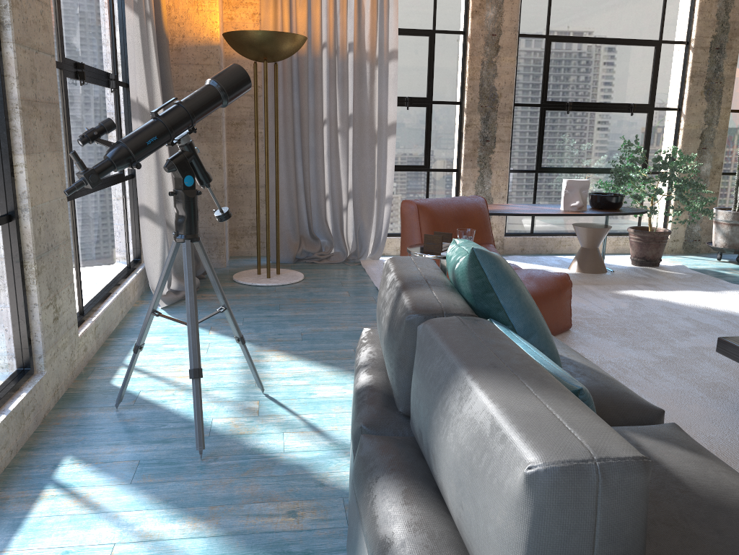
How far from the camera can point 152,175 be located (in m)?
4.03

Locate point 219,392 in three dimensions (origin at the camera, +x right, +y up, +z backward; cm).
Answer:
(-68, -52, -289)

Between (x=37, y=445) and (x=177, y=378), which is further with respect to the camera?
(x=177, y=378)

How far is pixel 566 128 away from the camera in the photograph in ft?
20.4

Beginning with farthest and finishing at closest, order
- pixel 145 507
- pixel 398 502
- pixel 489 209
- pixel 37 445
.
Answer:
pixel 489 209
pixel 37 445
pixel 145 507
pixel 398 502

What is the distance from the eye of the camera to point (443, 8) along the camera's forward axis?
582 centimetres

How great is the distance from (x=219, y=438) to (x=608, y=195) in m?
4.48

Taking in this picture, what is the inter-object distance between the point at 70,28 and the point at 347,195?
288 centimetres

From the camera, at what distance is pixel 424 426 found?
147 cm

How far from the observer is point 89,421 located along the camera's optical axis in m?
2.57

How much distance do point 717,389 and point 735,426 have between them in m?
0.40

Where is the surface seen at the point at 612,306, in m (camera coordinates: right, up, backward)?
(1.68, -0.20, -4.43)

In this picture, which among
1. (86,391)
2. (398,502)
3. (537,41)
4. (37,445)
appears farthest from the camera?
(537,41)

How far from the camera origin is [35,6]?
255 centimetres

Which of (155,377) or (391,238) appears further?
(391,238)

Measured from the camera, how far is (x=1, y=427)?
7.16 ft

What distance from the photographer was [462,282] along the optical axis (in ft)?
6.50

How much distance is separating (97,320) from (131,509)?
163 centimetres

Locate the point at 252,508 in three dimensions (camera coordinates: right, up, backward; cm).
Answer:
(-37, -72, -201)

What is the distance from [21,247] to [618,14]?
5.67m

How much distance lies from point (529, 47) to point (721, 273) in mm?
2688

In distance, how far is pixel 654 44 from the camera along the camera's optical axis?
6.17 m
